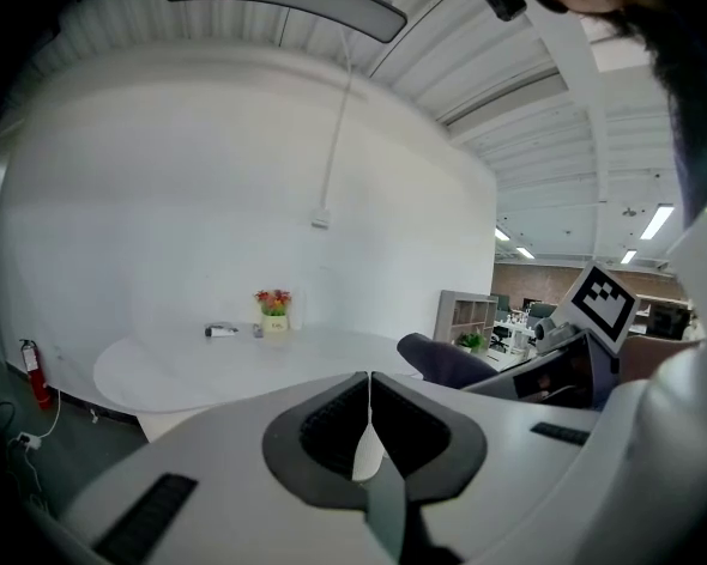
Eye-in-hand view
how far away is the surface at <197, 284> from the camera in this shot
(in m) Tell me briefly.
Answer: Relative to the camera, the surface at <197, 284> sits at a depth of 0.723 meters.
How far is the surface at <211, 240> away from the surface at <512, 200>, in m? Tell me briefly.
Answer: As the crow flies, the surface at <211, 240> to the surface at <512, 200> is 3.644 meters.
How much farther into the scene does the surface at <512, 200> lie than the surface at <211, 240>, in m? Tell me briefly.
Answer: The front-to-back separation from the surface at <211, 240> back to the surface at <512, 200> is 1.398 meters.
